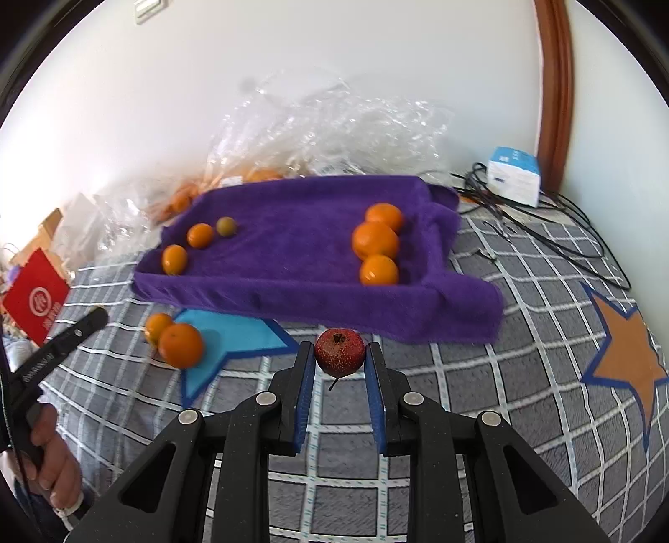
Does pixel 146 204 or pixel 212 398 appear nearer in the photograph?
pixel 212 398

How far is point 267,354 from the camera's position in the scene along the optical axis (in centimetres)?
19.1

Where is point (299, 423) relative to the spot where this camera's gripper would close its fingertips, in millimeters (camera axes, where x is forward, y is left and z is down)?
(-58, 14, 7)

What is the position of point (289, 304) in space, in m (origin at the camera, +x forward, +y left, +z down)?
(0.198, 0.039, 0.015)

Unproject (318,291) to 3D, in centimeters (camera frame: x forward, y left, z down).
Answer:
(18.6, 1.5, 0.5)

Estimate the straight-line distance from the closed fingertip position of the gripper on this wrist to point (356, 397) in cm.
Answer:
4.9

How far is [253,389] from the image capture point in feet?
0.557

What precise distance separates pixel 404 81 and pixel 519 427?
505 millimetres

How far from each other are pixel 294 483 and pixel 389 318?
13.0 centimetres

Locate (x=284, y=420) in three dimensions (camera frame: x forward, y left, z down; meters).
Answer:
(0.070, 0.017, 0.041)

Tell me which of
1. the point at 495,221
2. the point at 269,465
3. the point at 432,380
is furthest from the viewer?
the point at 495,221

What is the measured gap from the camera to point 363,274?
8.03 inches

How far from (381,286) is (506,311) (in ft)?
0.364

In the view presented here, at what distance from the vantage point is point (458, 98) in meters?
0.348

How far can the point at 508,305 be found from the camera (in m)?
0.182

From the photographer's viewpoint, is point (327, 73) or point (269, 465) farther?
point (327, 73)

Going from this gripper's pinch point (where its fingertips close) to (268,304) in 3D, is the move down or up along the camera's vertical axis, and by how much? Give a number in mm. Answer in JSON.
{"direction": "up", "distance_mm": 21}

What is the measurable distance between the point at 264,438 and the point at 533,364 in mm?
182

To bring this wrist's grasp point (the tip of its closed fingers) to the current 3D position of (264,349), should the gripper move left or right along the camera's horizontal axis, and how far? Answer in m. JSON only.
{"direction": "left", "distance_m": 0.061}

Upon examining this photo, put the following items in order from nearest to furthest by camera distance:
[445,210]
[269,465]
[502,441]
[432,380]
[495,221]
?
[502,441] → [269,465] → [432,380] → [445,210] → [495,221]

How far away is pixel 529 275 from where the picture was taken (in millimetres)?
207

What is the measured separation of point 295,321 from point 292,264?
70 mm

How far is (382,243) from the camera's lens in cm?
21.6

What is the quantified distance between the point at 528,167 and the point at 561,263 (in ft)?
0.548

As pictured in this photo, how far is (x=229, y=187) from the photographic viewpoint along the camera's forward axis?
35.6 centimetres

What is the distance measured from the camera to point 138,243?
0.324m

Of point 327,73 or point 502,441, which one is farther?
point 327,73
